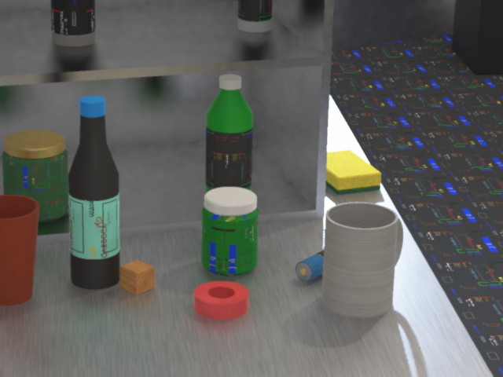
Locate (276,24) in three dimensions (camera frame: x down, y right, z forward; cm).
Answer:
(-23.1, 3.5, 203.7)

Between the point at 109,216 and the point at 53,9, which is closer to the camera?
the point at 109,216

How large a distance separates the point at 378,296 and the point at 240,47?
424 mm

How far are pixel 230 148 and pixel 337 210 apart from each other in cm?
28.4

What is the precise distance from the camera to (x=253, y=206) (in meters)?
1.771

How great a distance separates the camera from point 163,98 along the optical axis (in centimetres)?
218.2

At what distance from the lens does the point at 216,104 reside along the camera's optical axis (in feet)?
6.414

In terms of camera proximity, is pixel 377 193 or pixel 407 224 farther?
pixel 407 224

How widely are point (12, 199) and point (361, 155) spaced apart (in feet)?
2.223

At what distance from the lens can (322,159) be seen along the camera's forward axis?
1944 millimetres

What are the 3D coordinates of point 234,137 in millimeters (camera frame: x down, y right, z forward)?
(-69, -23, 1953)

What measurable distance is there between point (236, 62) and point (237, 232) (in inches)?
9.29

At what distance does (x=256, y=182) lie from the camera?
2.061 meters

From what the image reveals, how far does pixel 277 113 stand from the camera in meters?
2.098

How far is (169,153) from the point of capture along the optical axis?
7.109 ft

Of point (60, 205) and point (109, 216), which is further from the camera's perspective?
point (60, 205)

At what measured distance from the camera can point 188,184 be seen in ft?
6.713
